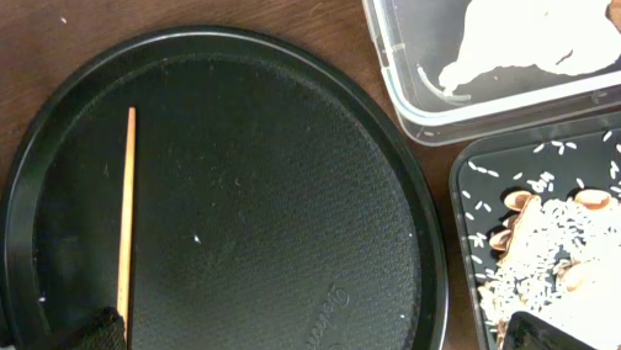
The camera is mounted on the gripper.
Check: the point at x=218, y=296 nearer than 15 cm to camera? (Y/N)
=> N.
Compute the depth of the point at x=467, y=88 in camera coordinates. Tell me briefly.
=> Somewhere near 25.7 cm.
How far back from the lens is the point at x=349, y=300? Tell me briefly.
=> 28.0 cm or so.
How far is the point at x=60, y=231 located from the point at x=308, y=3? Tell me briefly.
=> It's about 27.8 cm.
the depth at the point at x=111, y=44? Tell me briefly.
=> Approximately 32.7 cm.
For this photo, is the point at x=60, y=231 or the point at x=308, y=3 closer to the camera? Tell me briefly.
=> The point at x=308, y=3 sits closer.
